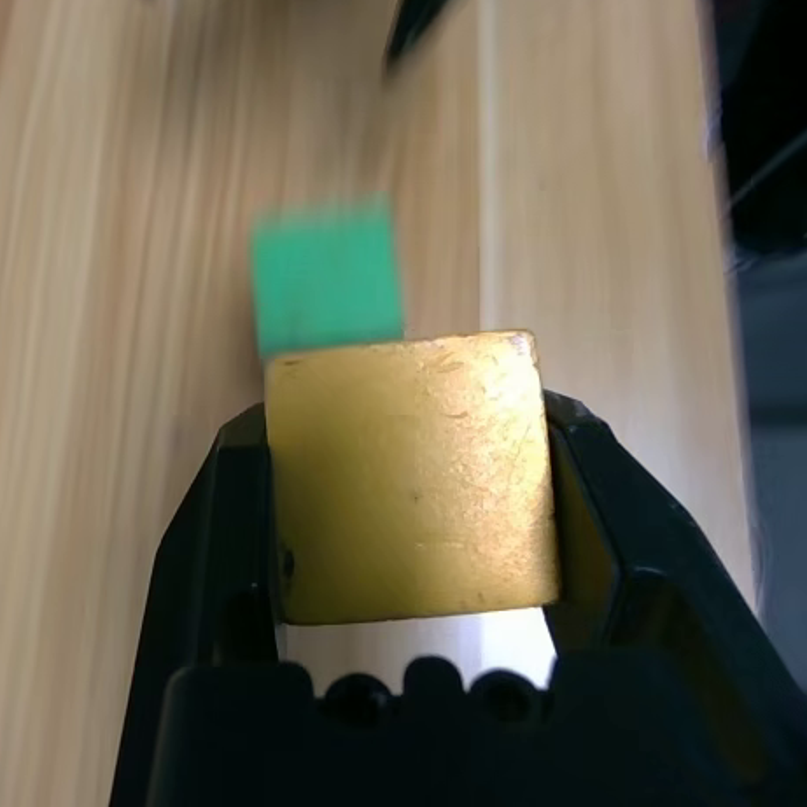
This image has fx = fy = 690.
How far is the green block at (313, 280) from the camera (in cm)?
19.1
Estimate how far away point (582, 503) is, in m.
0.090
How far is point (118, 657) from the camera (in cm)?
24.9
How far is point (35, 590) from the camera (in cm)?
25.8
